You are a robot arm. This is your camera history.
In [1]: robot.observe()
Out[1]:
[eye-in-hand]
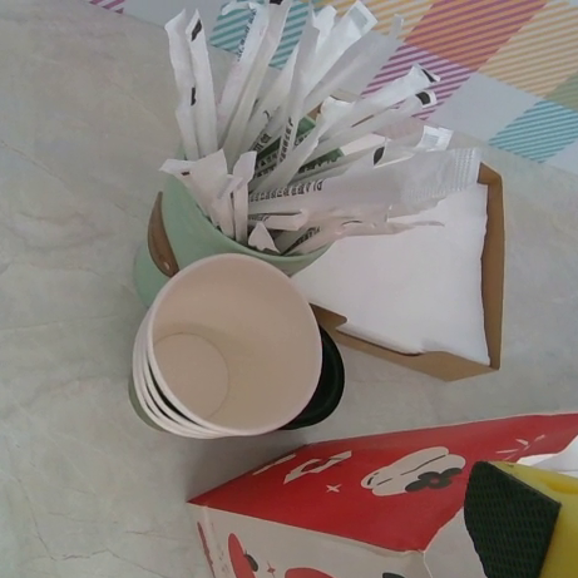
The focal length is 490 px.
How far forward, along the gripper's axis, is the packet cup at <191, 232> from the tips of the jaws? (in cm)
18.9 centimetres
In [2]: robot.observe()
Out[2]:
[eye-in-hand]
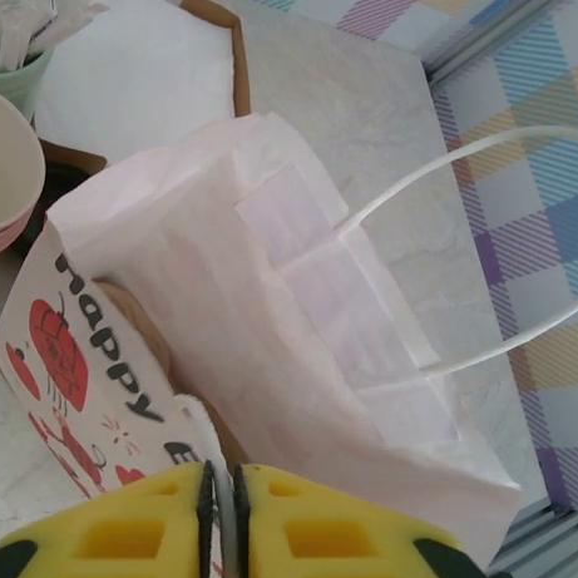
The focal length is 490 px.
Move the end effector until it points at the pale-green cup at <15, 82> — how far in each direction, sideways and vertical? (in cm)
11.7 centimetres left; 6.3 centimetres up
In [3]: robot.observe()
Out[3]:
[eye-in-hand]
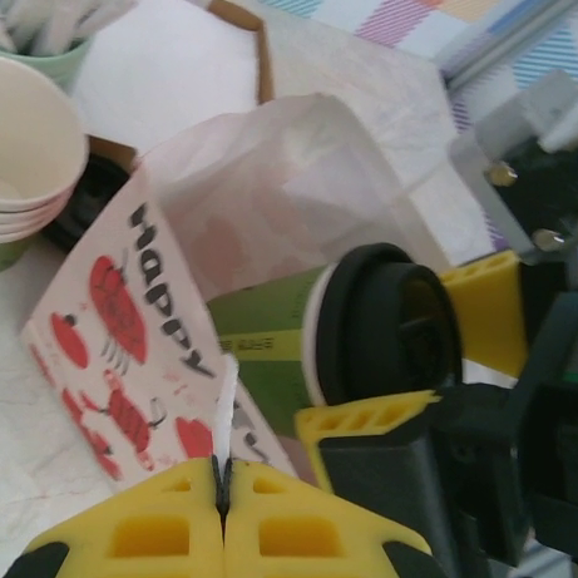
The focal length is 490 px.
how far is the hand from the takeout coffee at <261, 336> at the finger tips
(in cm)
10.9 centimetres
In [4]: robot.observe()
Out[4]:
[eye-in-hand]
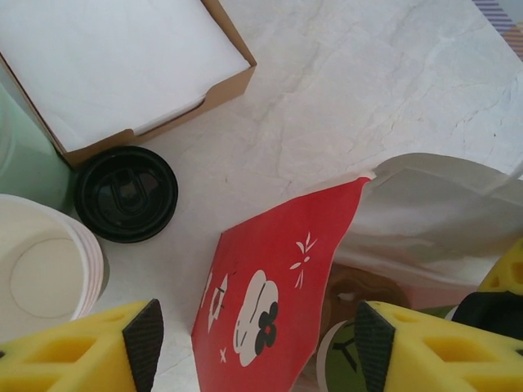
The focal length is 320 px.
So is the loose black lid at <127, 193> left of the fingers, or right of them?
Left
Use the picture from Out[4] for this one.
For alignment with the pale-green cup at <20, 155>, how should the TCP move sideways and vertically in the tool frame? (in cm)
14.6 centimetres left; 1.0 centimetres up
